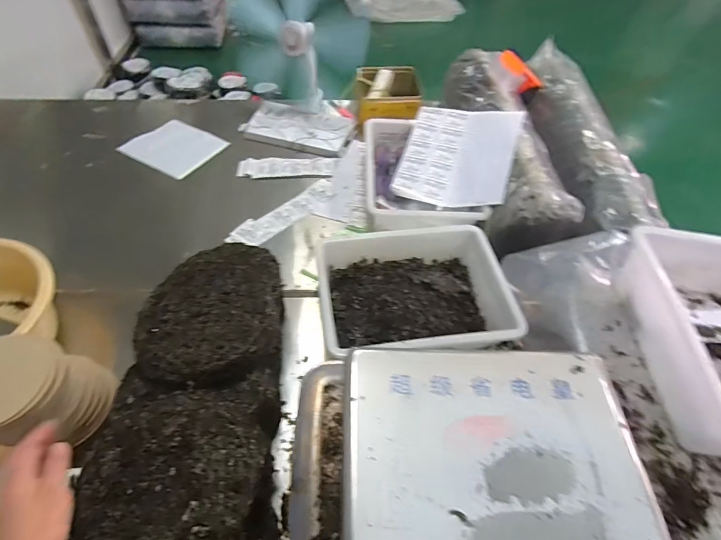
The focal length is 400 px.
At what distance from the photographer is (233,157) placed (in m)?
1.16

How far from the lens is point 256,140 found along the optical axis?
1.21 metres

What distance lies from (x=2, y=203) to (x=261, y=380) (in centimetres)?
119.9

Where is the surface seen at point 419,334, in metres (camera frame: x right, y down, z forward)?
(0.111, 0.122, 0.765)

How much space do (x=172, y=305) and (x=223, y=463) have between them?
0.811 feet

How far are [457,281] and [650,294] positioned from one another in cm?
34.8

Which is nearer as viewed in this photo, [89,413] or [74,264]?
[89,413]

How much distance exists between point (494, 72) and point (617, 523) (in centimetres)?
115.6

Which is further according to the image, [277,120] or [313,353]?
[277,120]

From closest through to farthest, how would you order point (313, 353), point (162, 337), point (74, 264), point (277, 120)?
1. point (162, 337)
2. point (313, 353)
3. point (74, 264)
4. point (277, 120)

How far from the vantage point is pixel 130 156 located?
3.708 feet

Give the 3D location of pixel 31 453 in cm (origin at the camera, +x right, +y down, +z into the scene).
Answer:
(-35.1, 19.6, 41.2)

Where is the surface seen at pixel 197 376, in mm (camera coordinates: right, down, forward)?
(-224, 147, 543)

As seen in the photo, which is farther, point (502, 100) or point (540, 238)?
point (502, 100)

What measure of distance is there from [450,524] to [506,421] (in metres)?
0.13

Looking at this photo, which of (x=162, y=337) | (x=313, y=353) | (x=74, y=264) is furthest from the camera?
(x=74, y=264)

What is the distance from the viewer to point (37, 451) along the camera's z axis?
0.42 meters

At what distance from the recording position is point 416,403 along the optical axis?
483 millimetres

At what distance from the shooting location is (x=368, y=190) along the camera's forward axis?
38.24 inches

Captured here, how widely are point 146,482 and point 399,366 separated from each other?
328 millimetres

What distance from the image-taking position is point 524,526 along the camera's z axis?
1.369ft

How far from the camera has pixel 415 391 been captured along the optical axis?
491 mm

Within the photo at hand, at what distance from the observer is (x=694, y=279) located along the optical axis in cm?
75.2
